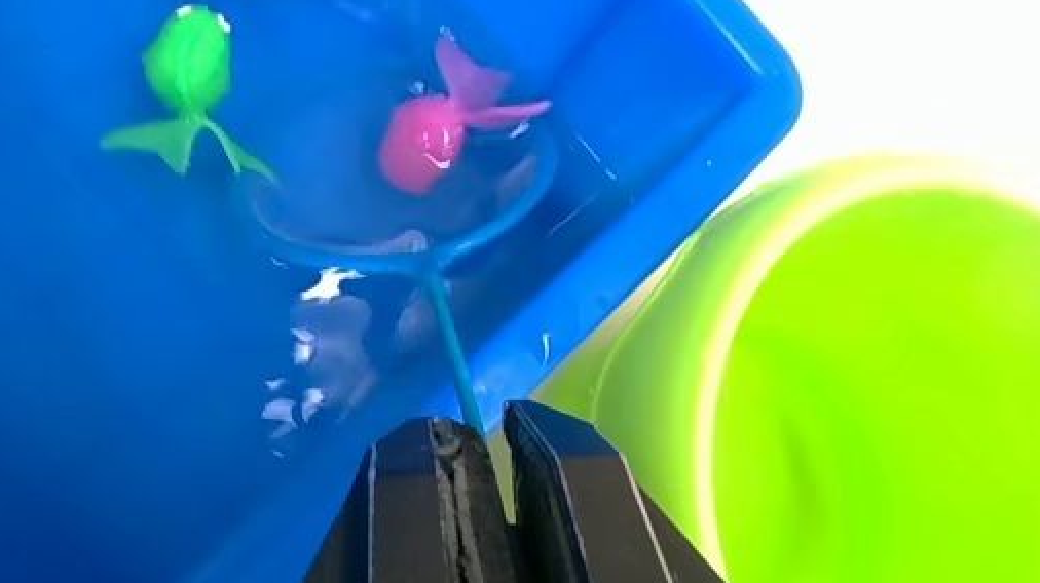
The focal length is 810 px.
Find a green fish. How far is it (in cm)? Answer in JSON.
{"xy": [186, 66], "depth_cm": 17.1}
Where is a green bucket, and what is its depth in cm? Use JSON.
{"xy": [874, 512], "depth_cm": 18.7}
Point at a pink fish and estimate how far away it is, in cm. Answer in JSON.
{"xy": [434, 130], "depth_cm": 18.1}
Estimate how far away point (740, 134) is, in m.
0.149
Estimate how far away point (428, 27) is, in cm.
19.0
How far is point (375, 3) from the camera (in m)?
0.192
